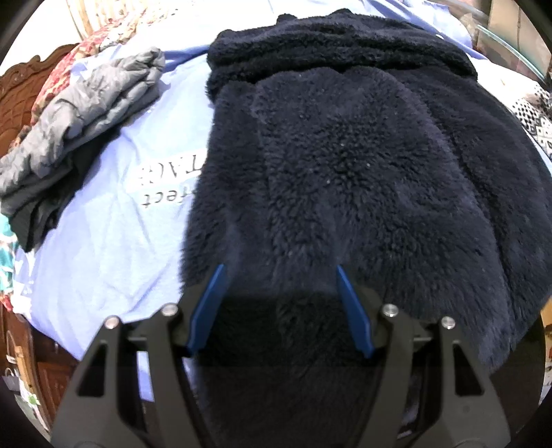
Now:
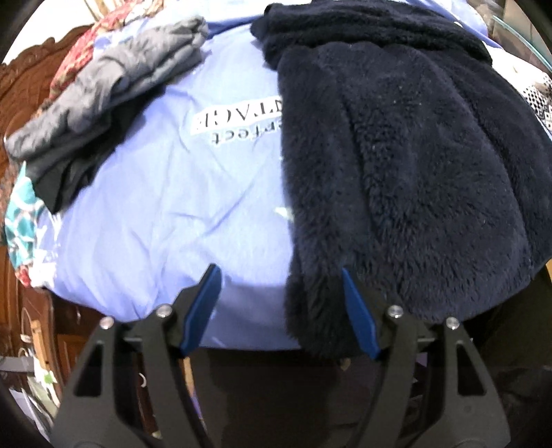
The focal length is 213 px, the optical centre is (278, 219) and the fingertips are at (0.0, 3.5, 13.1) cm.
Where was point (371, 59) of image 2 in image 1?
[319, 91]
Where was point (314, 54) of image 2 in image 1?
[250, 93]
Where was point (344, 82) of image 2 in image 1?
[272, 132]
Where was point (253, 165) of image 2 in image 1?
[174, 237]
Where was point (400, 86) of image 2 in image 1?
[348, 126]
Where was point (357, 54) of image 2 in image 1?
[302, 87]
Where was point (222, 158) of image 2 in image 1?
[149, 226]
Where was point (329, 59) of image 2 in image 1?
[263, 100]
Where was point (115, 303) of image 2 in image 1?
[74, 349]
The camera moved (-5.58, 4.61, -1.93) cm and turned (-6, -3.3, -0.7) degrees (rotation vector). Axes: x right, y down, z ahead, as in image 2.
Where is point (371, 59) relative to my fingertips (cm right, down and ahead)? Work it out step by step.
Same point in image 1: (319, 91)
Lens distortion: too large to triangulate
Estimated depth ≈ 17.3 cm
Right of the camera ≈ 10.5 cm
Down from the camera ≈ -18.2 cm
Offset = (right, down, depth) - fingertips = (10.5, -18.2, 17.3) - (0.0, 3.5, 13.1) = (10.5, -21.7, 4.2) cm
Between the fingers? no
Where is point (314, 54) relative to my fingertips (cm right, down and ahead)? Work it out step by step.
Same point in image 1: (250, 93)
Lens distortion: too large to triangulate
Estimated depth ≈ 18.6 cm
Right of the camera ≈ 4.0 cm
Down from the camera ≈ -18.8 cm
Offset = (right, down, depth) - fingertips = (4.0, -18.8, 18.6) - (0.0, 3.5, 13.1) = (4.0, -22.3, 5.5) cm
Between the fingers? no
